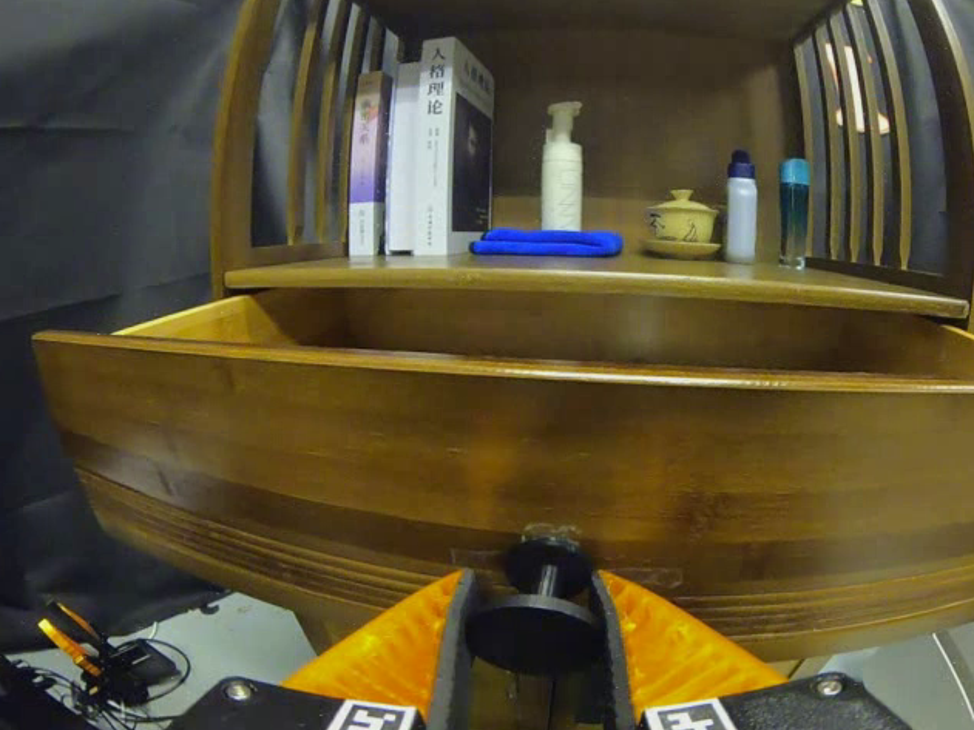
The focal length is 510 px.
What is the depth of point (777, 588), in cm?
13.6
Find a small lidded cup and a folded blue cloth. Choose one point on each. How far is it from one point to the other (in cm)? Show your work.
Small lidded cup: at (683, 219), depth ≈ 48.3 cm
Folded blue cloth: at (548, 243), depth ≈ 48.4 cm
Difference in the image plane ≈ 14.3 cm
Depth difference = 48.4 − 48.3 = 0.1 cm
Distance = √(difference in the image plane² + depth difference²) = √(14.3² + 0.1²) = 14.3 cm
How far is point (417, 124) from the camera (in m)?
0.443
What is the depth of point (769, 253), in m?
0.592
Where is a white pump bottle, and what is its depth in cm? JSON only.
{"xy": [561, 170], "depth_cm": 50.6}
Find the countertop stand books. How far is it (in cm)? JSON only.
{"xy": [432, 155], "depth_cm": 44.9}
